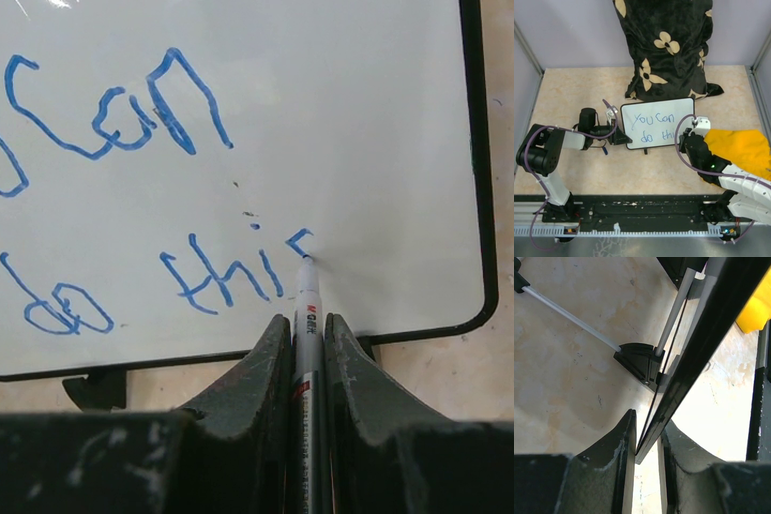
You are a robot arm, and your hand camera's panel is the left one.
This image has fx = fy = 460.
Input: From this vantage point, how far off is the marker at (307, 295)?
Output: Somewhere near 14.6 cm.
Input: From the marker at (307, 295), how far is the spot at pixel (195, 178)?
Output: About 6.6 cm, straight-line.
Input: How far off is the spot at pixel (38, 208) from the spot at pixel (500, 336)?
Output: Around 22.2 cm, point to point.
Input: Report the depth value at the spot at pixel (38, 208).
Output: I'd estimate 20.7 cm.
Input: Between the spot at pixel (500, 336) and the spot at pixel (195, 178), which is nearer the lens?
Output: The spot at pixel (195, 178), by the look of it.
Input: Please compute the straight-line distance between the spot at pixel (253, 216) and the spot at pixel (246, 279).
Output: approx 3.4 cm
